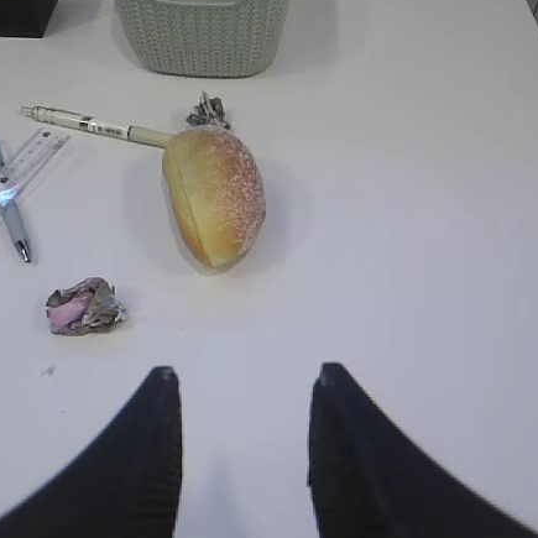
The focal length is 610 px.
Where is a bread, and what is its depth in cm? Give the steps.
Location: (212, 173)
Edges: (174, 207), (261, 183)
Size in pixels = √((261 - 174)² + (207 - 183)²) = 90 px
Physical size ≈ 5.7 cm
Depth = focal length · physical size / size in pixels = 610 · 5.7 / 90 = 38.6 cm
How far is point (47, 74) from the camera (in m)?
0.537
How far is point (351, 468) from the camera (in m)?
0.085
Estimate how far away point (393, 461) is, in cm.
8.2
